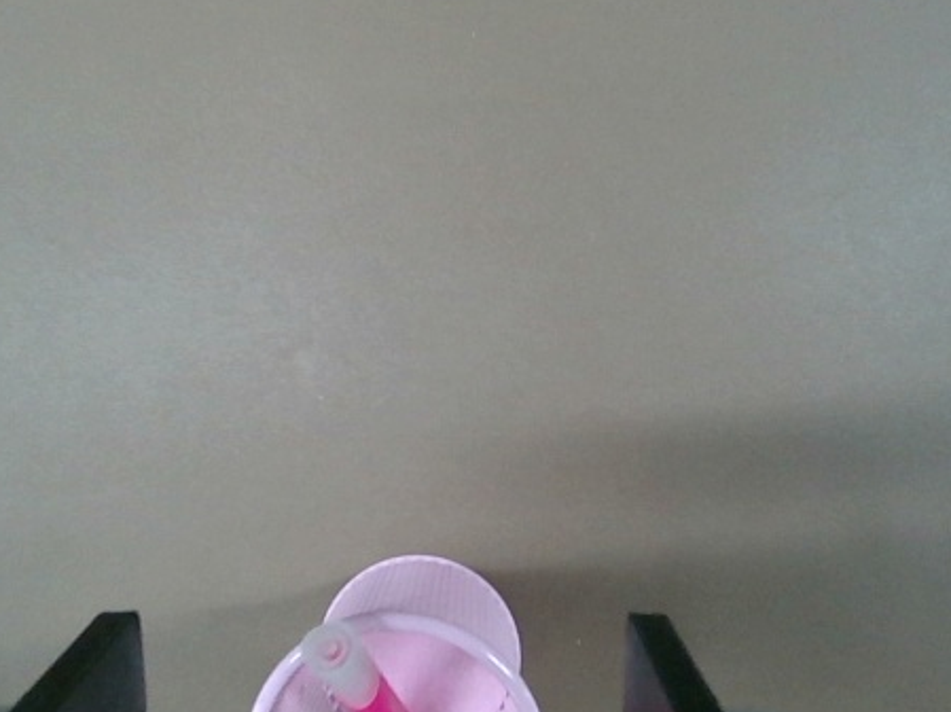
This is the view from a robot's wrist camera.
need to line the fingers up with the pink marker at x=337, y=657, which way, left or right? left
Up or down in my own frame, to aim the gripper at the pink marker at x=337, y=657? down
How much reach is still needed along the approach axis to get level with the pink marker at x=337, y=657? roughly 61 millimetres
